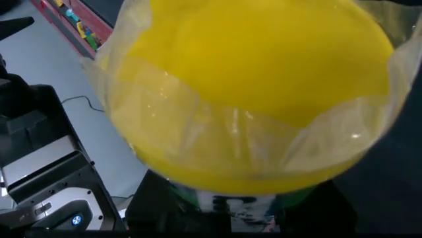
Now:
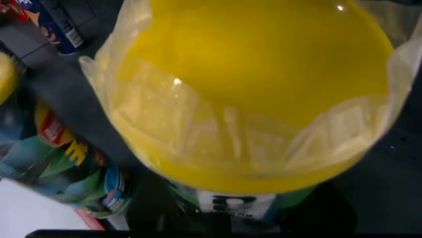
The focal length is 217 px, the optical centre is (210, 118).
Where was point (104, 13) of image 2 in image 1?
out of view
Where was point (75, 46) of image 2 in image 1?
out of view
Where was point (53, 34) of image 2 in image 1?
out of view
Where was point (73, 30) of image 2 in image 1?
out of view
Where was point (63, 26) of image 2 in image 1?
out of view
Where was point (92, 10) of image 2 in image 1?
out of view
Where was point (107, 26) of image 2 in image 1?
out of view
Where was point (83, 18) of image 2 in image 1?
out of view
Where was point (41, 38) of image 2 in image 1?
out of view
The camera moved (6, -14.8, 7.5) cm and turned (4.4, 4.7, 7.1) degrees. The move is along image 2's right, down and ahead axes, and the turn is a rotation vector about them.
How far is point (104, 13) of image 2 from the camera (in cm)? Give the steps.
Match in image 1: out of view, so can't triangulate
Estimated depth ≈ 52.2 cm
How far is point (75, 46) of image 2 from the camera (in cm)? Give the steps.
Match in image 1: out of view, so can't triangulate
Estimated depth ≈ 46.8 cm
